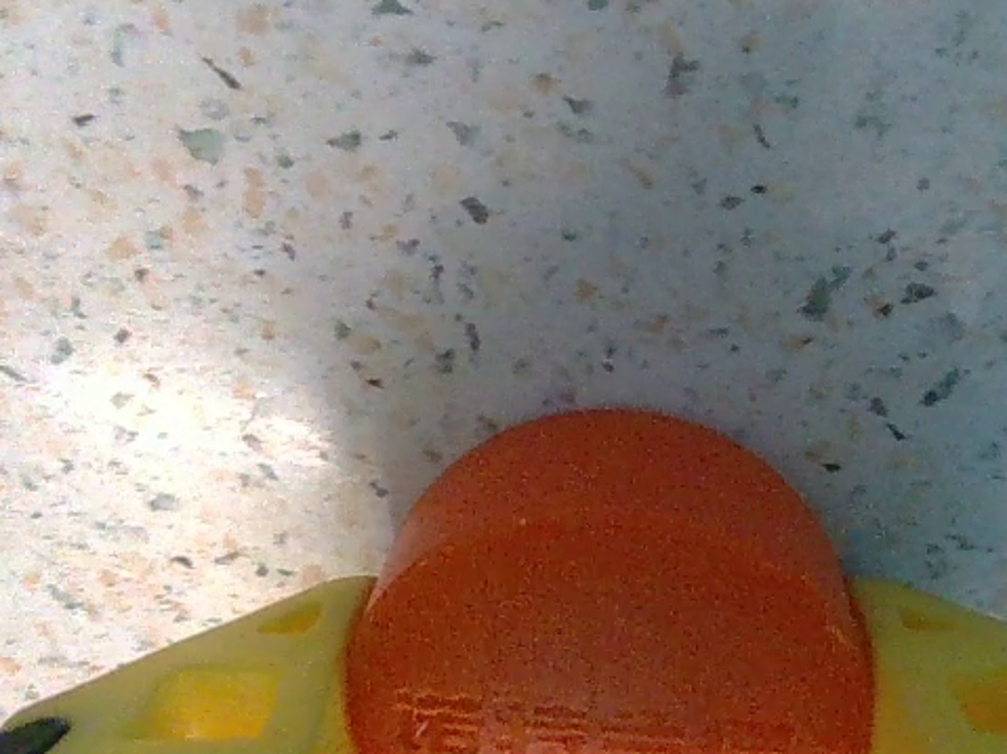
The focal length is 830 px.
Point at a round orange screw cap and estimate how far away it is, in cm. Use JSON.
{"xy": [608, 624], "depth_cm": 7.4}
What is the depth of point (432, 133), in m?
0.078
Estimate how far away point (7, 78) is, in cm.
7.9
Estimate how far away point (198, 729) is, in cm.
7.2
